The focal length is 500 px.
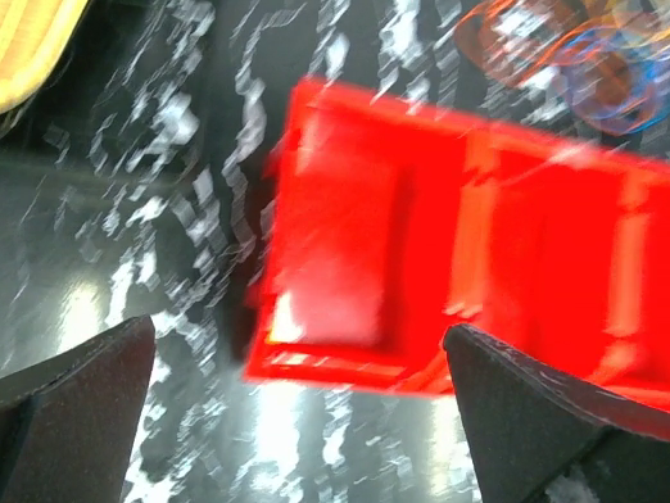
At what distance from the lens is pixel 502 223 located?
1.345 feet

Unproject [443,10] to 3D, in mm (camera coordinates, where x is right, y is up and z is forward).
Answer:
(87, 195, 413)

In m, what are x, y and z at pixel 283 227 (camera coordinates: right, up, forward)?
(-0.030, 0.013, 0.282)

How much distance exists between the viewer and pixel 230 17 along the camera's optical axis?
1.178 feet

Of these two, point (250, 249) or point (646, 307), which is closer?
point (250, 249)

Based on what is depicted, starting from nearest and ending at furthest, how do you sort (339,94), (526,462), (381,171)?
(526,462) → (339,94) → (381,171)

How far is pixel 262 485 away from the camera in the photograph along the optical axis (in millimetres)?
344

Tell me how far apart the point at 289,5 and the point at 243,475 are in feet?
1.12

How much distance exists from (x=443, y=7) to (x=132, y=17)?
24.1 centimetres

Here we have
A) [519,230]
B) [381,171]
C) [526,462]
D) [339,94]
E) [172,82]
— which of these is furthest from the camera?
[519,230]

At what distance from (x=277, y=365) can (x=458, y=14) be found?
31.6 centimetres

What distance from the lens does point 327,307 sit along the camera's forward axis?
0.36 m

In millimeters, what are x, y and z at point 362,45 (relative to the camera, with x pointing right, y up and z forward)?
(21, 158, 389)

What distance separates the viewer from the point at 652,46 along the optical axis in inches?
18.81

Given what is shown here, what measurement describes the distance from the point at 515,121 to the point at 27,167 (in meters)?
0.37

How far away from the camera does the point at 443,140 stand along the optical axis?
0.32m

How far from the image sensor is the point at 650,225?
1.497 ft

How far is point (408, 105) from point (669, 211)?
0.773 ft

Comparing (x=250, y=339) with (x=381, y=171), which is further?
(x=381, y=171)

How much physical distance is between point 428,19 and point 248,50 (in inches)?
5.90

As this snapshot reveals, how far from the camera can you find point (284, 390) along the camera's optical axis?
1.159 ft

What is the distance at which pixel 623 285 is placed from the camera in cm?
34.7

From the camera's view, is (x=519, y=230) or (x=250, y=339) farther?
(x=519, y=230)
